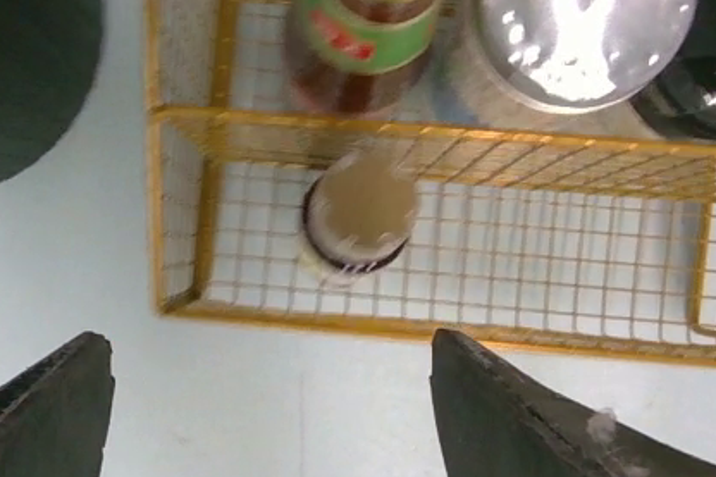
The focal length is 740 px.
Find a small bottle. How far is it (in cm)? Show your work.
Position in the image: (360, 202)
Edges: (318, 178), (396, 256)
Apparent size = √((396 − 318)² + (256 − 178)²) = 110 px
True size ≈ 3.0 cm
Distance from the camera = focal length × true size ÷ apparent size = 740 × 3.0 ÷ 110 = 20.2 cm
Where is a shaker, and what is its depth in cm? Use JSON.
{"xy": [579, 7], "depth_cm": 19.6}
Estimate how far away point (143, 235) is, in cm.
39.4
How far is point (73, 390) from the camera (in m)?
0.12
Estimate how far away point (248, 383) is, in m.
0.39
